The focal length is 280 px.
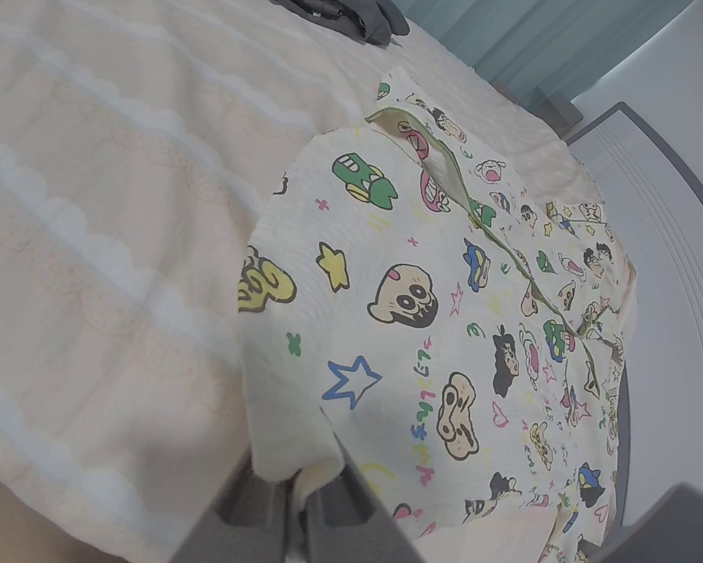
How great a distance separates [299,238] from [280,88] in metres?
0.16

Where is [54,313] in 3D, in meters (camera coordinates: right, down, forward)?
(-0.111, 0.013, 0.068)

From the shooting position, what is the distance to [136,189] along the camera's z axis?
10.3 centimetres

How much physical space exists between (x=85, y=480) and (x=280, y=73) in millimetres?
294

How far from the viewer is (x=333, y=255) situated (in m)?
0.13

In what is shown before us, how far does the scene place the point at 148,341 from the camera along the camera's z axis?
8.8cm

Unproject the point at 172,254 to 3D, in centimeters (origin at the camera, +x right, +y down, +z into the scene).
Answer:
(-7.7, -1.2, 10.5)

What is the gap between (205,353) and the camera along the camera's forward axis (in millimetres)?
100

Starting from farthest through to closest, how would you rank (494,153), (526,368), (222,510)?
(494,153) → (526,368) → (222,510)

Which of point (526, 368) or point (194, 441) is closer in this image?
point (194, 441)

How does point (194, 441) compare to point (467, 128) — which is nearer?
point (194, 441)

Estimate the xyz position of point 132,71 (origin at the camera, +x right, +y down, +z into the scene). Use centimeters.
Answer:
(-13.8, -14.2, 11.9)

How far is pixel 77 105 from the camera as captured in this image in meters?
0.09

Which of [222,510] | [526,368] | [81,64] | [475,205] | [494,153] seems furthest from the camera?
[494,153]

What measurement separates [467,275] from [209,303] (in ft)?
0.58

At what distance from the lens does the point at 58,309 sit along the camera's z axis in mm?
70

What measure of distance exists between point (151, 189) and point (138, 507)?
139mm

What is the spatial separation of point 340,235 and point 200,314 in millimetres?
73

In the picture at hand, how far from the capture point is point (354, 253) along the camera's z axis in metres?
0.14

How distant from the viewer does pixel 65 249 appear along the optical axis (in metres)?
0.08

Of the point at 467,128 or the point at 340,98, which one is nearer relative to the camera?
the point at 340,98

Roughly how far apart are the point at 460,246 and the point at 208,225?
0.583 ft

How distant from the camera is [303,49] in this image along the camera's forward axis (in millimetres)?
236
